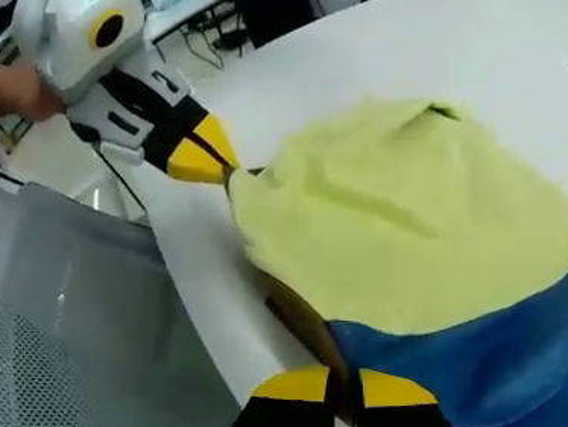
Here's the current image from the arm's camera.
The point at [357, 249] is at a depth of 0.202 m.
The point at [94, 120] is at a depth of 0.185 m.
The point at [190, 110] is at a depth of 0.216 m.
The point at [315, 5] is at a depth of 2.119 m.
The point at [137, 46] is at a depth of 0.198 m.
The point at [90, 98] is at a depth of 0.183 m.
